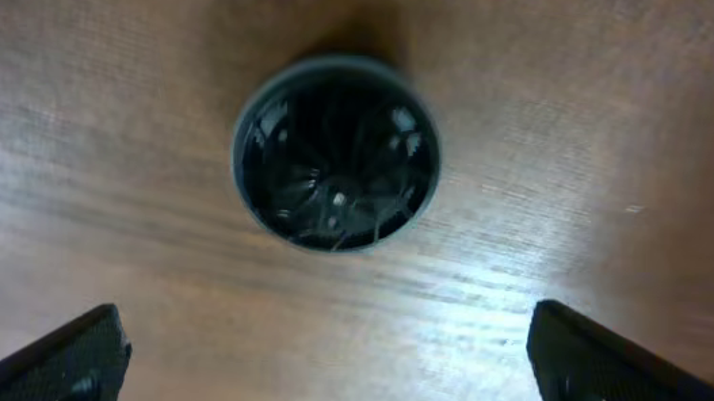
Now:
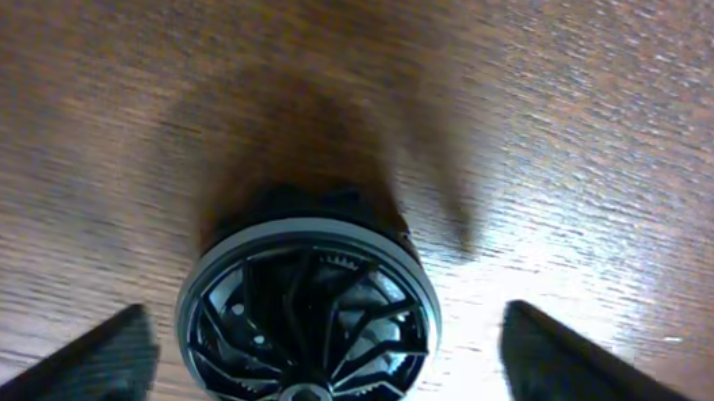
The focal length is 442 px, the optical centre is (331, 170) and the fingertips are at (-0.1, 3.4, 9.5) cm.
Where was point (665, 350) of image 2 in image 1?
[627, 219]
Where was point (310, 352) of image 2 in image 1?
[341, 159]
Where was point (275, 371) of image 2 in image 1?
[313, 170]
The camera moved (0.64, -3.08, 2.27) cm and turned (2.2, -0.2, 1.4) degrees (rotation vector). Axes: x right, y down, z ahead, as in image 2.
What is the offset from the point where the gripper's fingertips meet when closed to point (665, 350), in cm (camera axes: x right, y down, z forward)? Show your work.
Match in image 1: (627, 219)
Lens distortion: small
With the camera's turn undone = (627, 219) rotated by (-2.2, 0.2, -1.4) degrees = (632, 229)
Disparity in y = 229 - 350 = -121 px
Pixels from centre = 229 - 170 = 59 px
Depth = (focal length * move down - pixels from centre * move ahead) / disparity = (442 * (-3.08) - 59 * 2.27) / (-121) = (-1361.36 - 133.93) / (-121) = -1495.29 / (-121) = 12.4 cm
Right of the camera = (x - centre x) * depth / focal length = (665 - 331) * 12.4 / 442 = 9.4 cm
Down from the camera = (y - centre y) * depth / focal length = (350 - 170) * 12.4 / 442 = 5.0 cm
From the fingertips = (right, down, depth) - fingertips = (9.4, 5.0, 12.4) - (-0.1, 3.4, 9.5) = (9.5, 1.6, 2.9) cm
Would closing now pinch that exact spot? no
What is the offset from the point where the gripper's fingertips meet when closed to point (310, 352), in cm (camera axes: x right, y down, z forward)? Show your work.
Match in image 1: (341, 159)
Lens distortion: small
With the camera's turn undone = (341, 159) rotated by (-2.2, 0.2, -1.4) degrees = (342, 176)
Disparity in y = 176 - 352 = -176 px
Pixels from centre = 176 - 170 = 6 px
Depth = (focal length * move down - pixels from centre * move ahead) / disparity = (442 * (-3.08) - 6 * 2.27) / (-176) = (-1361.36 - 13.62) / (-176) = -1374.98 / (-176) = 7.8 cm
Right of the camera = (x - centre x) * depth / focal length = (310 - 331) * 7.8 / 442 = -0.4 cm
Down from the camera = (y - centre y) * depth / focal length = (352 - 170) * 7.8 / 442 = 3.2 cm
From the fingertips = (right, down, depth) - fingertips = (-0.4, 3.2, 7.8) - (-0.1, 3.4, 9.5) = (-0.3, -0.2, -1.7) cm
Would closing now pinch that exact spot? yes
